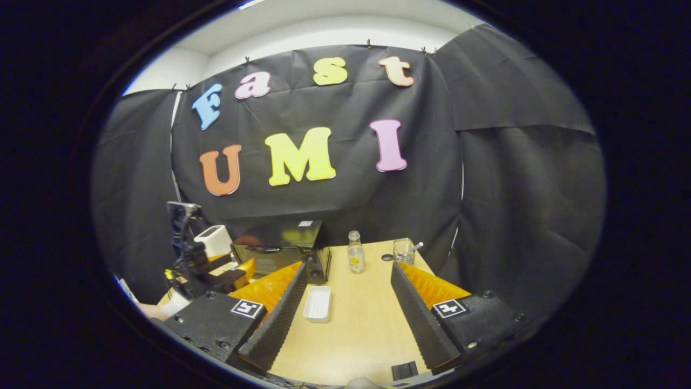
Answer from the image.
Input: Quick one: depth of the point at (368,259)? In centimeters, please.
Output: 71.9
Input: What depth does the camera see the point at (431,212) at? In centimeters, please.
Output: 90.5
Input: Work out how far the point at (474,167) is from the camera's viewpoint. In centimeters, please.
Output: 71.4
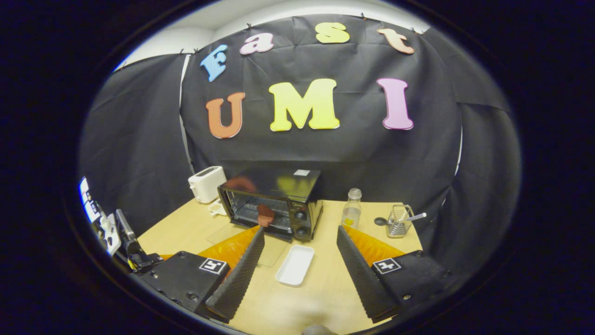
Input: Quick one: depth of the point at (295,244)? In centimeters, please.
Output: 44.6
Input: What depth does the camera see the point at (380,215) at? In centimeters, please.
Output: 55.2
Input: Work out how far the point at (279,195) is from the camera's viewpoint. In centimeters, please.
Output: 42.2
